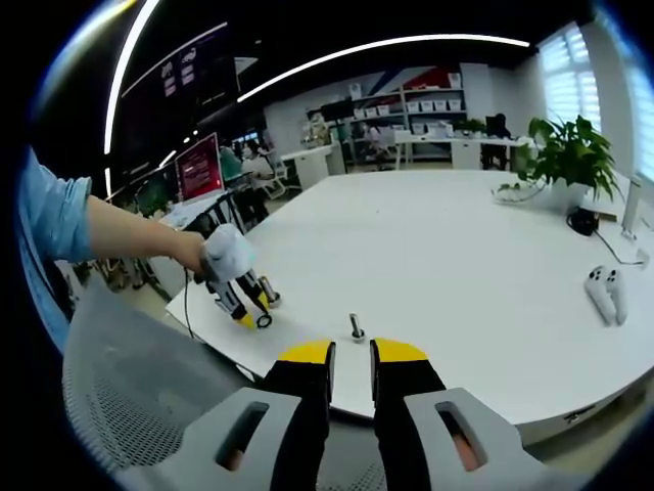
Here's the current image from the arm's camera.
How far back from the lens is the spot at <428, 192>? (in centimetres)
roughly 80.3 cm

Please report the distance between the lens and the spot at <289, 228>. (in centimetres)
roughly 75.8 cm

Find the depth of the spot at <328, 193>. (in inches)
roughly 41.2 in

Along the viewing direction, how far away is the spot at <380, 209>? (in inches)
roughly 29.1 in

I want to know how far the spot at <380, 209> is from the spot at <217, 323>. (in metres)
roughly 0.612 m

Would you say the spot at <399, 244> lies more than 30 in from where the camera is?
no

